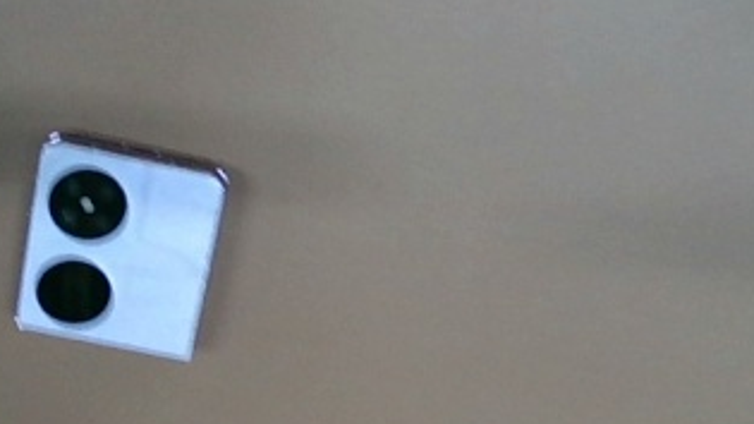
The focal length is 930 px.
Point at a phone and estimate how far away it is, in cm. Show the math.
Pixel: (123, 245)
Opposite edges: (26, 228), (212, 265)
Apparent size = √((212 − 26)² + (265 − 228)²) = 190 px
Physical size ≈ 7.7 cm
Distance = focal length × physical size / apparent size = 930 × 7.7 / 190 = 37.7 cm
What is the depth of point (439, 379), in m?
0.41
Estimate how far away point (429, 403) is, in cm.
41.7
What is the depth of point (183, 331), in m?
0.39
